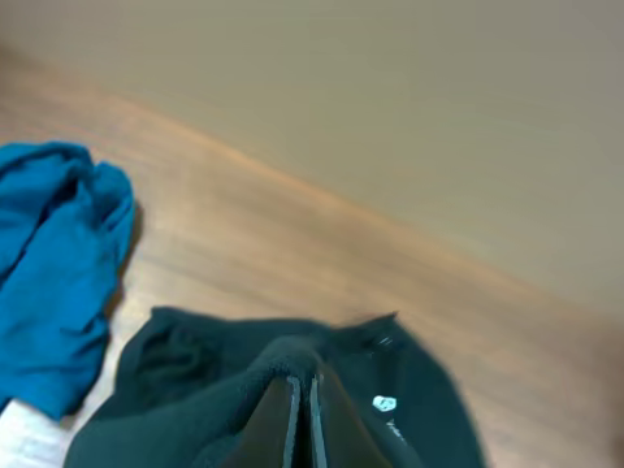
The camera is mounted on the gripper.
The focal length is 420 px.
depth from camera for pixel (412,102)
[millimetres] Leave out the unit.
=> 537
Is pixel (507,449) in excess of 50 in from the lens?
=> no
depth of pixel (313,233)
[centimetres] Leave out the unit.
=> 63.1
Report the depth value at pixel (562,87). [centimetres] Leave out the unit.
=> 47.3
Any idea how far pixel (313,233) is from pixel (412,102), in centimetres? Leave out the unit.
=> 22.9
